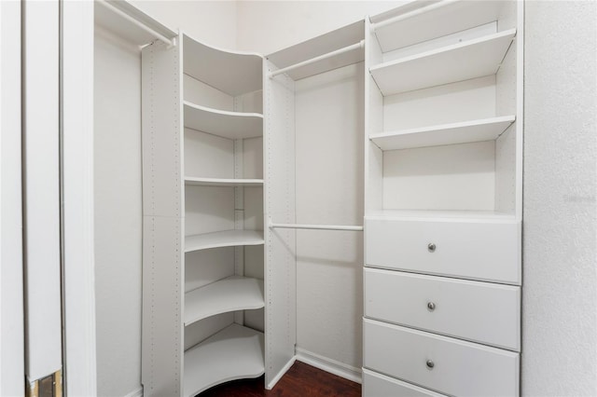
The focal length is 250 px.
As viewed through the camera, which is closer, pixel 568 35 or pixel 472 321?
pixel 568 35

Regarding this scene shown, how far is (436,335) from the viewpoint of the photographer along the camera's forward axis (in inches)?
42.3

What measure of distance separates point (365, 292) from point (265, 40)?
6.19 ft

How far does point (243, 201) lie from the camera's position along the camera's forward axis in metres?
1.99

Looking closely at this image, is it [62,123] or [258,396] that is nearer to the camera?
[62,123]

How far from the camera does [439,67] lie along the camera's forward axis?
4.00ft

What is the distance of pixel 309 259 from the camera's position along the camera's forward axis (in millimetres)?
1788

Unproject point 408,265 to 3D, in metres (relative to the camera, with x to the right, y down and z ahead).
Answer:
(0.48, 0.29, 1.12)

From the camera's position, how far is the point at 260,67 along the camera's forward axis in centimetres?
162

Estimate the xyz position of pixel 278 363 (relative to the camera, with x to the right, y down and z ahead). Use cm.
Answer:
(-13, 106, 162)

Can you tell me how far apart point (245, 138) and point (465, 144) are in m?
1.45

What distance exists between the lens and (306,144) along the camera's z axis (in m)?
1.79

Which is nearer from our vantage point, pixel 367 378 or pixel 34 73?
pixel 34 73

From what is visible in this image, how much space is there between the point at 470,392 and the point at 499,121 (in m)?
1.08

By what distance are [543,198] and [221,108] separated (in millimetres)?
1860

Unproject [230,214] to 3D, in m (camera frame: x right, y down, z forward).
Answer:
(-0.53, 0.13, 1.98)

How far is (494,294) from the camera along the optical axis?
965 mm

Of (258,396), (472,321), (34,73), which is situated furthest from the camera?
(258,396)

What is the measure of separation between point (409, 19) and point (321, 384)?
2.08m

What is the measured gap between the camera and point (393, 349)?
45.4 inches

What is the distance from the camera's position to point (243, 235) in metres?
1.73

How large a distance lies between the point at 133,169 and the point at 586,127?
69.7 inches

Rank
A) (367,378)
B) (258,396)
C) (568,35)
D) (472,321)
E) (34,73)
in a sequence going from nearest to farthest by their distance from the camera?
(34,73)
(568,35)
(472,321)
(367,378)
(258,396)
